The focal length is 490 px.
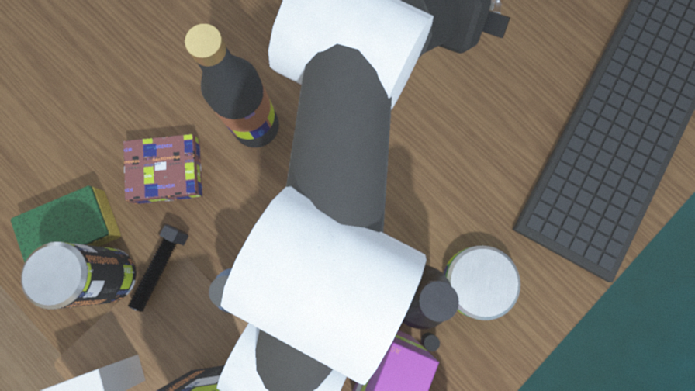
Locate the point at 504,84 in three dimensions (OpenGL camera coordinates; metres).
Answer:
(0.205, 0.144, -0.645)

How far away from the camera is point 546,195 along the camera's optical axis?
1.981ft

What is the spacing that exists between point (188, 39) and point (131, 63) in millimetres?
291

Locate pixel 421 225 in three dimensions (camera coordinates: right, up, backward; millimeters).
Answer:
(92, -37, -616)

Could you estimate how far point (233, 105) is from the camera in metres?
0.490

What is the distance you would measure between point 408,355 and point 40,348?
4.608 feet

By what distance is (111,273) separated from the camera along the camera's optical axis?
54.1cm

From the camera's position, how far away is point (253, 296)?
0.256 meters

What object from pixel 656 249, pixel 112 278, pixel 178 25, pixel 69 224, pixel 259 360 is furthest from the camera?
pixel 656 249

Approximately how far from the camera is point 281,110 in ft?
2.105

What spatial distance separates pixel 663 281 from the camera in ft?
3.676

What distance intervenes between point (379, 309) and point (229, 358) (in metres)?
0.190

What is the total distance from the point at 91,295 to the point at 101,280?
17 mm

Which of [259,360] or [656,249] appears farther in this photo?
[656,249]

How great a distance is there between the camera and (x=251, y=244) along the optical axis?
254mm

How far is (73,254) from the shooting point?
1.609ft

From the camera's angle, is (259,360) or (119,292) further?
(119,292)

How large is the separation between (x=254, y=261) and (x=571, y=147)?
0.494m

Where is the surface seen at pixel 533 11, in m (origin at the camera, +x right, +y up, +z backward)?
(0.249, 0.247, -0.662)

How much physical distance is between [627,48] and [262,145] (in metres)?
0.484

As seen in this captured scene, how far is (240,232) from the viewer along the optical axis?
61.6 centimetres

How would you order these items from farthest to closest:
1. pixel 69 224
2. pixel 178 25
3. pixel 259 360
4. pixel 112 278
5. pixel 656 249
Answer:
pixel 656 249, pixel 178 25, pixel 69 224, pixel 112 278, pixel 259 360

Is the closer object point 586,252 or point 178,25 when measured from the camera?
point 586,252
